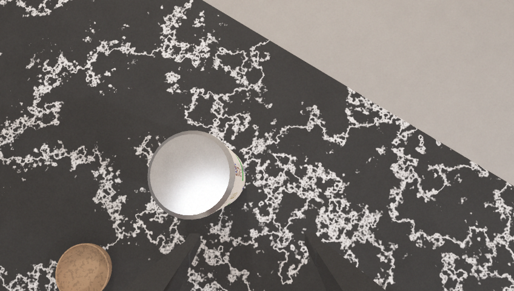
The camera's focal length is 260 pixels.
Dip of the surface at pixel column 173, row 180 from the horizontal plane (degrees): 0
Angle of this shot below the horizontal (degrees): 81
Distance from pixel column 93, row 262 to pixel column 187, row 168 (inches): 8.1
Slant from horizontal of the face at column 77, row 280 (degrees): 0
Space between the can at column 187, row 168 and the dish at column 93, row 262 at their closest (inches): 4.6
